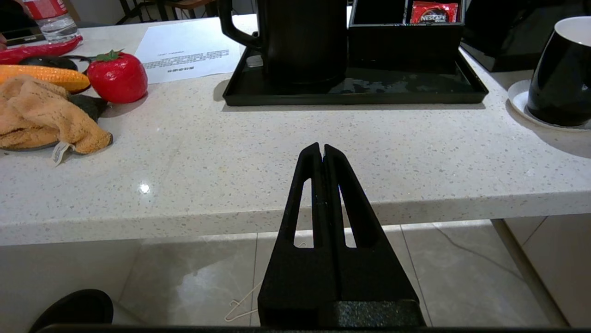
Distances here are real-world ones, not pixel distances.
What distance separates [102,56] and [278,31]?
255 mm

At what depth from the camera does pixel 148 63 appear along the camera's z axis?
0.557 meters

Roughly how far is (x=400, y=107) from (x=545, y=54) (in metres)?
0.161

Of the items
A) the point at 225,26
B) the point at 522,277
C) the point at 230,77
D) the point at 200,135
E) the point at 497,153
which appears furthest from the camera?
the point at 522,277

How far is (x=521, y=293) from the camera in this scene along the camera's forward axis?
3.313 feet

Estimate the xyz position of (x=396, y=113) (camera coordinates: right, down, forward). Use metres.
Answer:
(0.134, -0.075, 0.393)

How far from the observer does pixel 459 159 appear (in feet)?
1.065

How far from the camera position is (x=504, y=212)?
29.9 cm

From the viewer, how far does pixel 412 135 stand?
1.178ft

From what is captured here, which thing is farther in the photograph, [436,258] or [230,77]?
[436,258]

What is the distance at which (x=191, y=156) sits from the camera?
36.1cm

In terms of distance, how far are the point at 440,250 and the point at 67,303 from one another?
3.997ft

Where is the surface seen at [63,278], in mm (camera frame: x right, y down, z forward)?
(-682, 320, 875)

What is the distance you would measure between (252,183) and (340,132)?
13.0 centimetres

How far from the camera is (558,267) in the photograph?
876mm

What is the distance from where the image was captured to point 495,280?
1.047 metres

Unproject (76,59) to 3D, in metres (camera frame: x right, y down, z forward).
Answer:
(-0.436, -0.220, 0.594)

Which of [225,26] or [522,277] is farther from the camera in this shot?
[522,277]

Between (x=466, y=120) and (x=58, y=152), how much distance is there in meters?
0.511

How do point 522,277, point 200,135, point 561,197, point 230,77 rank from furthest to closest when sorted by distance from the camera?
point 522,277 > point 230,77 > point 200,135 > point 561,197

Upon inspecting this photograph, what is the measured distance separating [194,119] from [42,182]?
189 mm

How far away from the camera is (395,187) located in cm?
30.4

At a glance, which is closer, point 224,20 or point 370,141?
point 370,141
